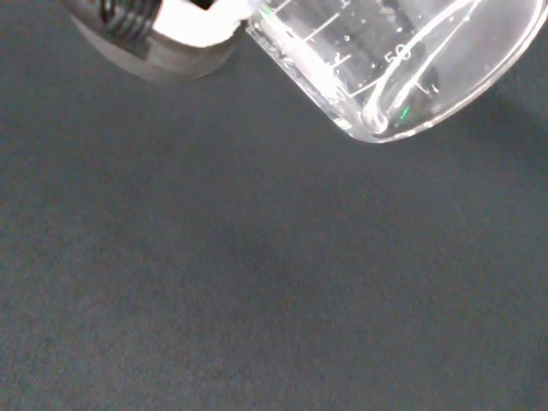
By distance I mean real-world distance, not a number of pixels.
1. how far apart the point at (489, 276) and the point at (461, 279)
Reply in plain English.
It comes to 1.5cm.
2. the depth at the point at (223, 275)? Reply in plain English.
It's about 25.0cm away.
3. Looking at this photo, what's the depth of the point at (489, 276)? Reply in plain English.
Around 27.2cm.
